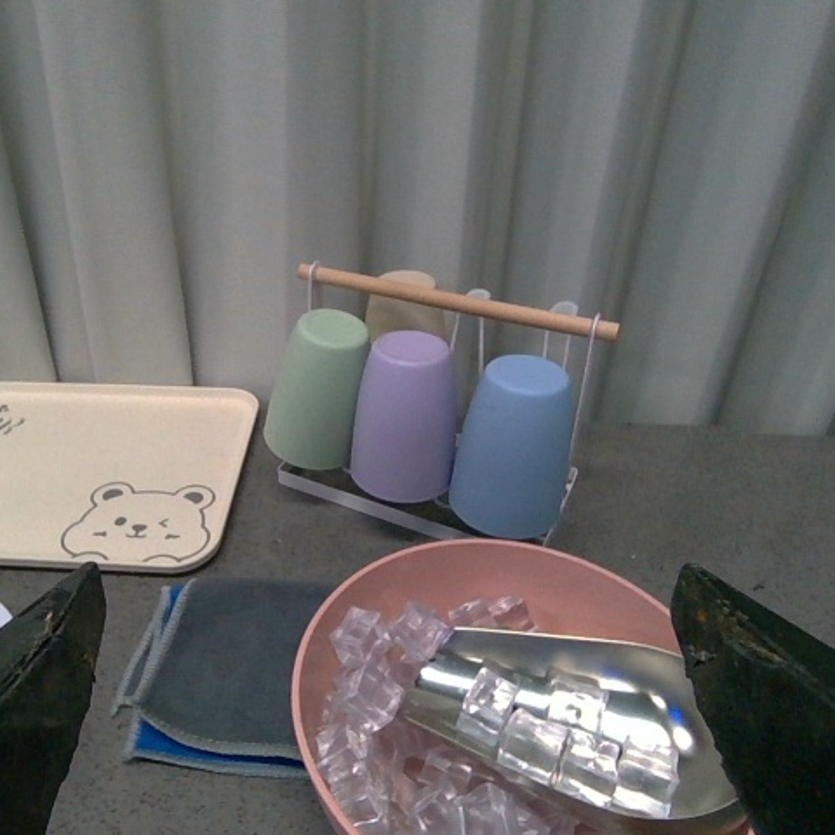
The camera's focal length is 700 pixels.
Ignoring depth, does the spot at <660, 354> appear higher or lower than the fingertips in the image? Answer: In the image, the spot at <660, 354> appears higher than the fingertips.
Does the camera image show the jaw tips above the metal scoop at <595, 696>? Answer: Yes.
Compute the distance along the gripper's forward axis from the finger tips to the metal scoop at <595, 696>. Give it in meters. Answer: Roughly 0.132 meters.
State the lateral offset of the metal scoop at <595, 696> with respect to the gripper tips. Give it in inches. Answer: That's 4.6 inches to the right.
